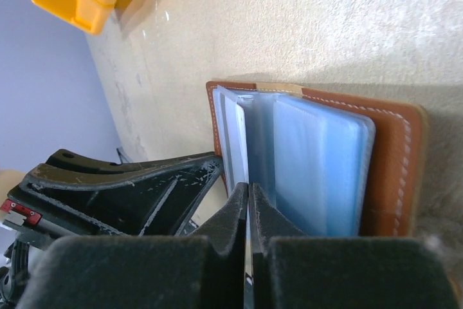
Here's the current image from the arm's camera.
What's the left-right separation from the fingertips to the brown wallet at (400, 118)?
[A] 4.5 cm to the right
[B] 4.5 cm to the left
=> [A]
